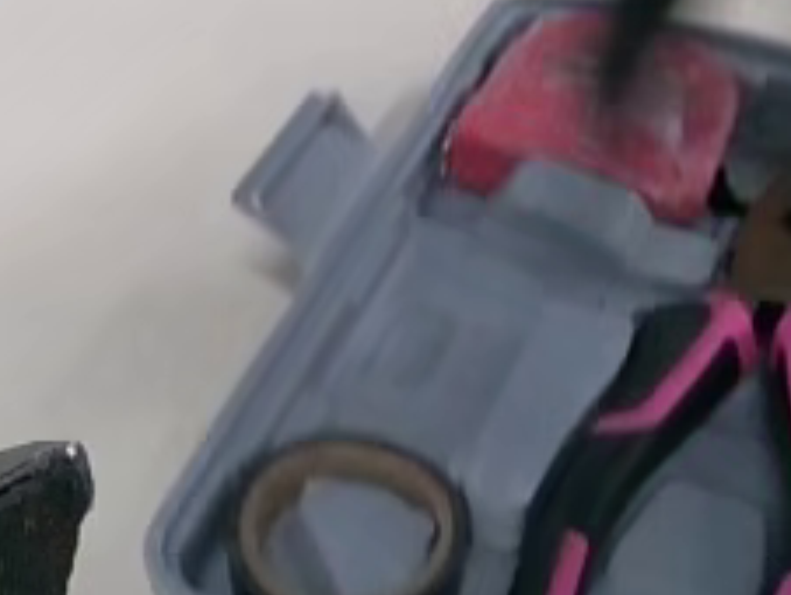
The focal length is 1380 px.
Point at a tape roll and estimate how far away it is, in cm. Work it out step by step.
Location: (372, 463)
Edge pixels: (232, 533), (470, 533)
Apparent size = 470 - 232 = 238 px
Actual size ≈ 4.2 cm
Distance = focal length × actual size / apparent size = 1380 × 4.2 / 238 = 24.4 cm
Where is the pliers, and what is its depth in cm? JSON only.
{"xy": [785, 313], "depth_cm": 27.8}
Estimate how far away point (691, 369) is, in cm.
26.6
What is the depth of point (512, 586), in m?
0.231
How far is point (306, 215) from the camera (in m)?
0.280
